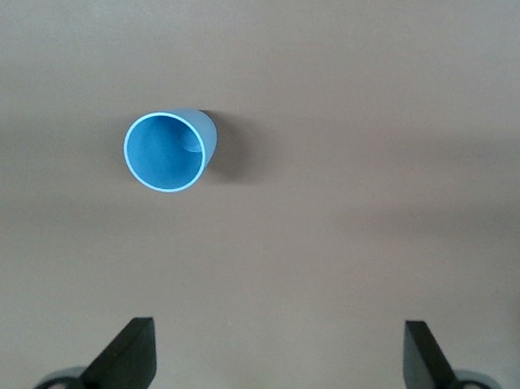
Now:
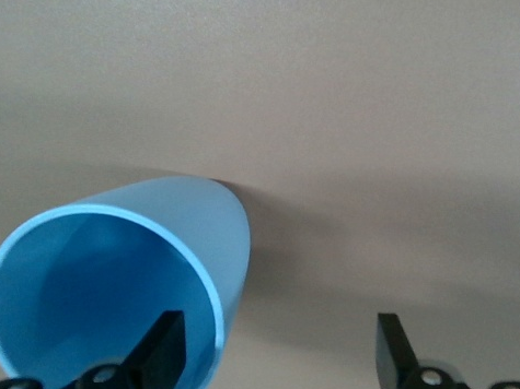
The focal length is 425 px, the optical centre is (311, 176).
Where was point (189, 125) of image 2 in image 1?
[180, 86]
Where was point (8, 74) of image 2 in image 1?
[94, 78]
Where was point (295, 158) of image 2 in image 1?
[230, 93]
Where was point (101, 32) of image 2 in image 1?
[132, 51]
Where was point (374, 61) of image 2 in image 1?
[256, 43]
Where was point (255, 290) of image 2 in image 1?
[226, 159]
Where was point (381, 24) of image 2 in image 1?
[255, 26]
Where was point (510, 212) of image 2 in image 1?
[333, 100]
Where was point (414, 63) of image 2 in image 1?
[273, 40]
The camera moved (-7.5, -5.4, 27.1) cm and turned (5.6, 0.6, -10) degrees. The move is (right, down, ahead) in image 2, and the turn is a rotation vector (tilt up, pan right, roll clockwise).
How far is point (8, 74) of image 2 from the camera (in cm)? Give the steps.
Match in image 1: (94, 78)
Lens distortion: small
With the camera's turn undone = (94, 78) rotated by (-5.6, -0.6, 10) degrees = (110, 85)
Shift in x = 110 - 8 = 102 px
Pixels from centre = 110 - 311 = -201 px
Depth = (focal length · move right - pixels from centre · move ahead) / shift = (425 · (-7.5) - (-201) · 27.1) / 102 = (-3187.5 - (-5447.1)) / 102 = 2259.6 / 102 = 22.2 cm
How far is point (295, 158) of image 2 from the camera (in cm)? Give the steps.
Match in image 1: (230, 93)
Lens distortion: small
With the camera's turn undone = (230, 93) rotated by (-5.6, -0.6, 10) degrees = (239, 122)
Shift in x = 239 - 295 = -56 px
Pixels from centre = 239 - 311 = -72 px
Depth = (focal length · move right - pixels from centre · move ahead) / shift = (425 · (-7.5) - (-72) · 27.1) / (-56) = (-3187.5 - (-1951.2)) / (-56) = -1236.3 / (-56) = 22.1 cm
